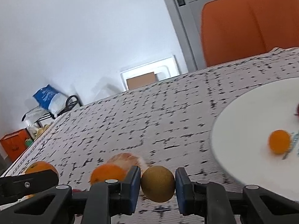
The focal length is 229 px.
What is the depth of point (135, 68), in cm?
179.0
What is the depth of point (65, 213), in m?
0.076
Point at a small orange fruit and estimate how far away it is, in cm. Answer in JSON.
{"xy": [279, 141], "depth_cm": 20.3}
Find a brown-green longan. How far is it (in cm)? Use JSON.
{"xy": [158, 183], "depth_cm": 11.9}
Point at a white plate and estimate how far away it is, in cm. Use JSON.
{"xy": [232, 153], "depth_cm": 20.9}
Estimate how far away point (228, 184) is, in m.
0.208
